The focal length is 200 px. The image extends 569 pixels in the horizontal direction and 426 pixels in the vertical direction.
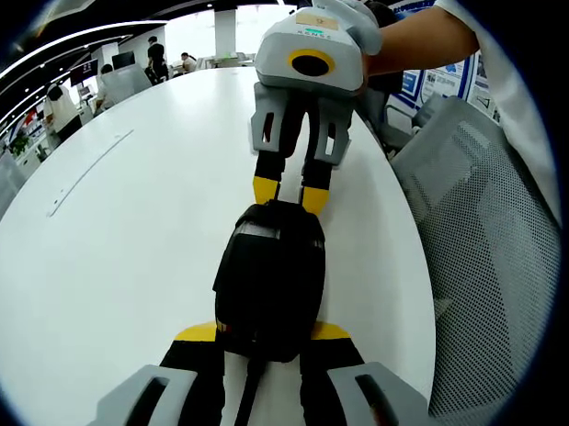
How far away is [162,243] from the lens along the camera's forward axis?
162 millimetres

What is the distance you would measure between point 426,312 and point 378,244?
0.09 metres

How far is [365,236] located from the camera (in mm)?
194

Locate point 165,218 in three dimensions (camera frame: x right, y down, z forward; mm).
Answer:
(-127, 5, 181)

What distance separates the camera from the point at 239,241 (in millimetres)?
70

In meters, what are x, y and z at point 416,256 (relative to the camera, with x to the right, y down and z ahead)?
(0.153, 0.046, 0.183)

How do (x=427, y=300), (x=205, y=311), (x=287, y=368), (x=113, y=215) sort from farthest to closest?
(x=113, y=215), (x=427, y=300), (x=205, y=311), (x=287, y=368)

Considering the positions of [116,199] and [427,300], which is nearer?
[427,300]

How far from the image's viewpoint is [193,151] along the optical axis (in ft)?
0.90

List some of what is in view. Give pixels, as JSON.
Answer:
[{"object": "grey mesh chair", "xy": [483, 233]}]

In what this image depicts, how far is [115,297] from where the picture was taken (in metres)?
0.12

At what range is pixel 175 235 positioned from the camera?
170mm

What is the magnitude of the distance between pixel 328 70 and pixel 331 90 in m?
0.02

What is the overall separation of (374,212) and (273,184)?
5.31 inches

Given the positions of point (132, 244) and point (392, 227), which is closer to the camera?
point (132, 244)

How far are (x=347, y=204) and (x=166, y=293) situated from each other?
0.21 m

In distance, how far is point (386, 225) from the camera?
209 millimetres

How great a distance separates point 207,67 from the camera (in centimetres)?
340.9
